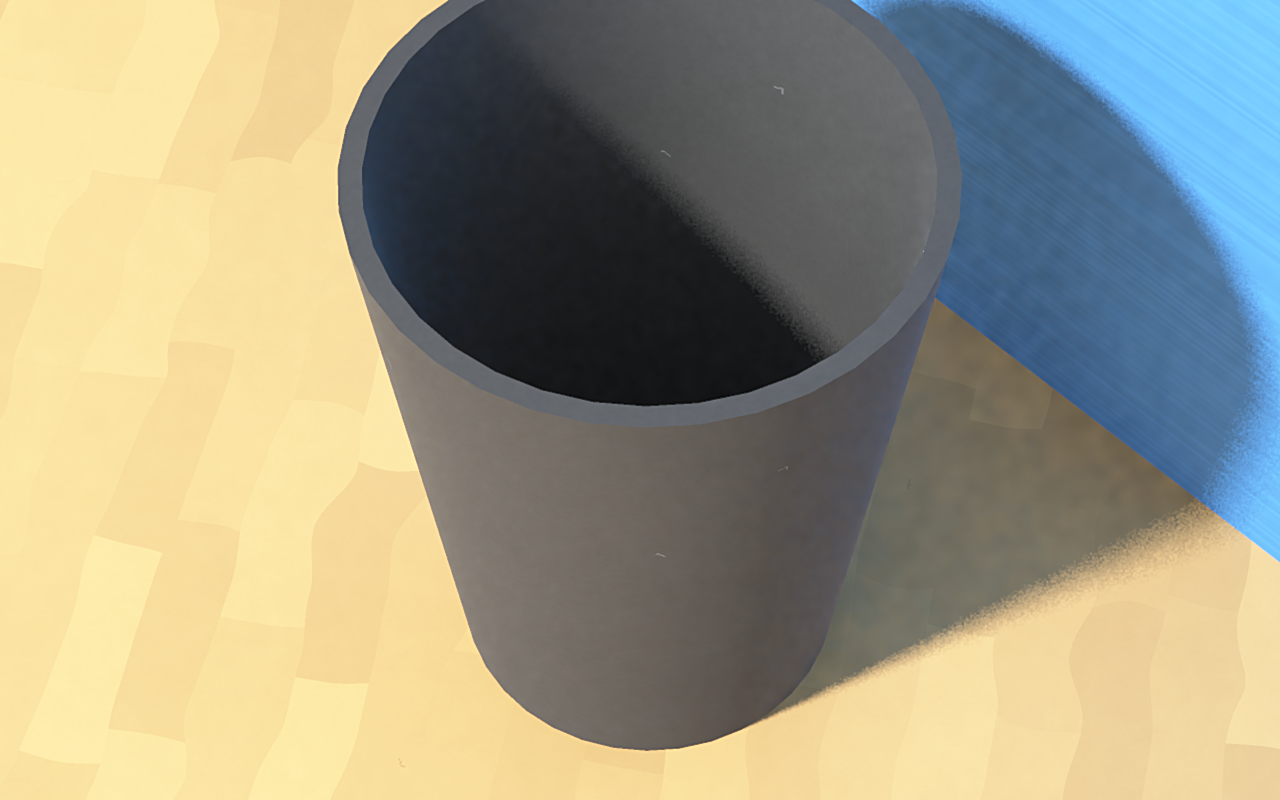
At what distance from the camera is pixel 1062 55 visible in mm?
457

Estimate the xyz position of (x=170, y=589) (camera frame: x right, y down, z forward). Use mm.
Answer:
(-68, 28, 491)

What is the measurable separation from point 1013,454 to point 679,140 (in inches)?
3.24

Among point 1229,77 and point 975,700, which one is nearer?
point 1229,77

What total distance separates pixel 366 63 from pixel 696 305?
0.321 feet

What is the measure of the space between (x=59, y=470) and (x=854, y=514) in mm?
130

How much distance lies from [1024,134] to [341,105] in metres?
0.12

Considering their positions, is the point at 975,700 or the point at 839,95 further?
the point at 975,700

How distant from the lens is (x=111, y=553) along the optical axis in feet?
1.62

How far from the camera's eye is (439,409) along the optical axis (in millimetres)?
408

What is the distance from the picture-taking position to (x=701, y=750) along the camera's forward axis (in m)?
0.47

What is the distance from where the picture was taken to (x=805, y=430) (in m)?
0.40

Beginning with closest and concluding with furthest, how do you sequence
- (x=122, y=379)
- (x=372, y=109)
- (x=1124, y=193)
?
(x=372, y=109), (x=1124, y=193), (x=122, y=379)

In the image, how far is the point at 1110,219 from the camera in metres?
0.47

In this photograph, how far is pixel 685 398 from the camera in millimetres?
493

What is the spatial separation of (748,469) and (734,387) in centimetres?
8.5

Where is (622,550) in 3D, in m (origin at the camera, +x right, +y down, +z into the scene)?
(-0.002, 0.019, 0.419)

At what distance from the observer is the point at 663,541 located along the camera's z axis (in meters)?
0.42

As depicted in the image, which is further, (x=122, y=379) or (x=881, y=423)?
(x=122, y=379)

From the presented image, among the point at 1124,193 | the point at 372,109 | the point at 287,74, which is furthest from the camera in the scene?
the point at 287,74

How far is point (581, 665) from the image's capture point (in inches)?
17.82

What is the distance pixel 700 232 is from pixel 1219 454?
8.4 cm

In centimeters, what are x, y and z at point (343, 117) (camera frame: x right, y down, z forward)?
(-4.8, -4.6, 54.3)
